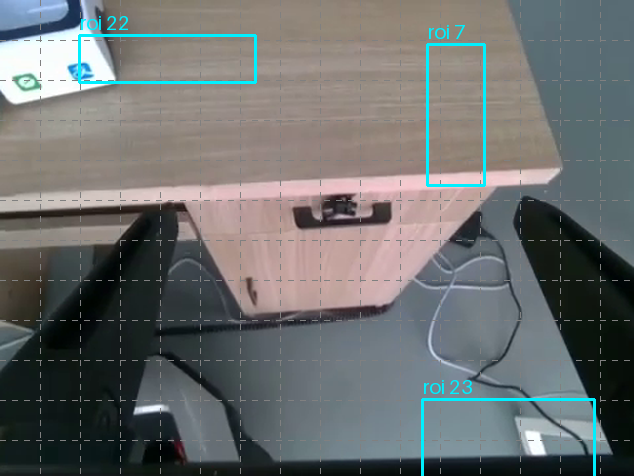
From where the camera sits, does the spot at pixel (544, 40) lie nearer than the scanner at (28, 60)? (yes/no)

no

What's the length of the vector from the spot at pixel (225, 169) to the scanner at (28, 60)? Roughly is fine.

about 182 mm

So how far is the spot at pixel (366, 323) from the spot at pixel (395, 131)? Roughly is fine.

about 690 mm

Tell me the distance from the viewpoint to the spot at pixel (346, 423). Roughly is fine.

about 926 mm

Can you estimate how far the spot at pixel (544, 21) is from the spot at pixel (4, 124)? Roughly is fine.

about 1599 mm

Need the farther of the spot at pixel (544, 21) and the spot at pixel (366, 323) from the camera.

the spot at pixel (544, 21)

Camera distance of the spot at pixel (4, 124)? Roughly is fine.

about 361 mm

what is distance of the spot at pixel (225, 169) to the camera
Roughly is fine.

about 363 mm

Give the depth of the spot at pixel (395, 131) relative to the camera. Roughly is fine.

about 388 mm

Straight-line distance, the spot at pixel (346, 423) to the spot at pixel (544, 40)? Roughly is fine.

about 1319 mm

